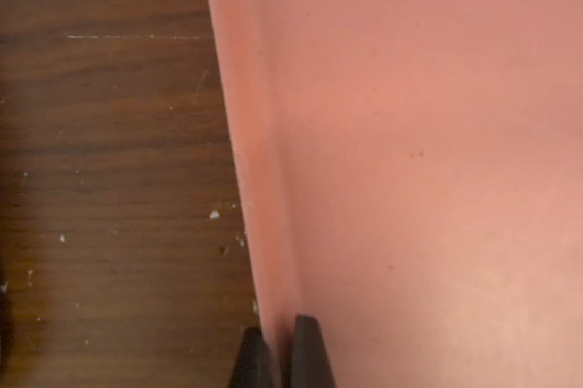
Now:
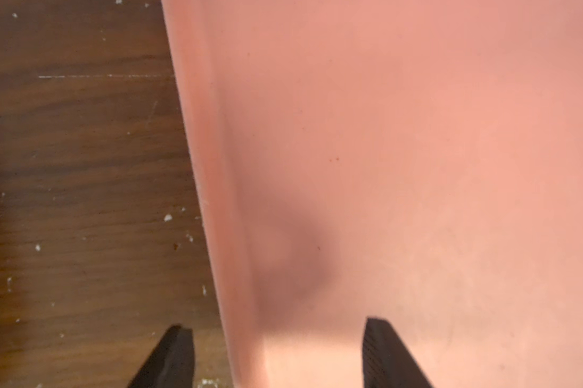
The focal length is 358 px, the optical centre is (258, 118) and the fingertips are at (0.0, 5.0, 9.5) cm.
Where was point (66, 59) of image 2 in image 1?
[100, 15]
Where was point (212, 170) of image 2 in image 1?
[257, 164]
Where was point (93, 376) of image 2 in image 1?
out of view
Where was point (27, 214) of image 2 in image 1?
[51, 199]
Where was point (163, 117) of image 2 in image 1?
[213, 90]
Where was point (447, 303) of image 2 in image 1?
[566, 351]
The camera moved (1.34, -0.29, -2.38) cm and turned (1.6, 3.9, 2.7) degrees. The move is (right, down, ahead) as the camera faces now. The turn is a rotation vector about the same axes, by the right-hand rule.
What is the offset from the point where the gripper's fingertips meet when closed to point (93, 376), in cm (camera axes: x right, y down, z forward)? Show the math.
In image 1: out of view, so can't triangulate
Estimated depth: about 13.3 cm
Right of the camera: about -6.1 cm
Down from the camera: about 9.0 cm
From the fingertips = (right, down, depth) - fingertips = (-6.1, 9.0, 13.3) - (0.0, 5.0, 9.5) = (-6.1, 4.0, 3.8) cm
Between the fingers? no
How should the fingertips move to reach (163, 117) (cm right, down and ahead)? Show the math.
In image 1: (213, 90)
Lens distortion: small
Without the rotation = (213, 90) rotated by (-1.6, -3.9, -2.7) degrees = (187, 103)
Parallax in x = 187 - 163 = 24 px
Pixels from centre = 187 - 258 = -71 px
Depth = (focal length * move right - pixels from centre * move ahead) / parallax = (358 * 1.34 - (-71) * (-2.38)) / 24 = (479.72 - 168.98) / 24 = 310.74 / 24 = 12.9 cm
Right of the camera = (x - centre x) * depth / focal length = (163 - 258) * 12.9 / 358 = -3.4 cm
Down from the camera = (y - centre y) * depth / focal length = (117 - 118) * 12.9 / 358 = 0.0 cm
From the fingertips = (right, down, depth) - fingertips = (-3.4, 0.0, 12.9) - (0.0, 5.0, 9.5) = (-3.4, -5.0, 3.4) cm
Between the fingers? no
